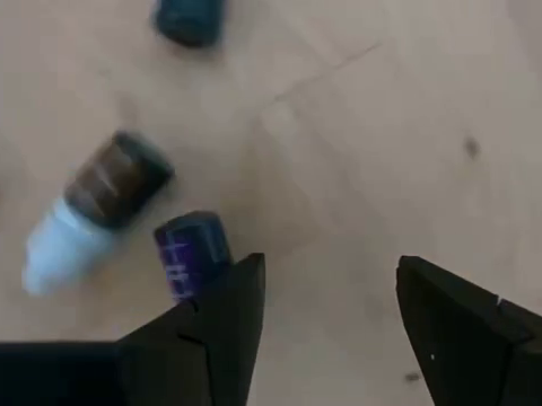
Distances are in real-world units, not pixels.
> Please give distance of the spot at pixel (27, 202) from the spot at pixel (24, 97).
1.2 inches.
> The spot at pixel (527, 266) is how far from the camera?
5.2 inches.
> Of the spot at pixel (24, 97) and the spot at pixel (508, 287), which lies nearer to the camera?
The spot at pixel (24, 97).
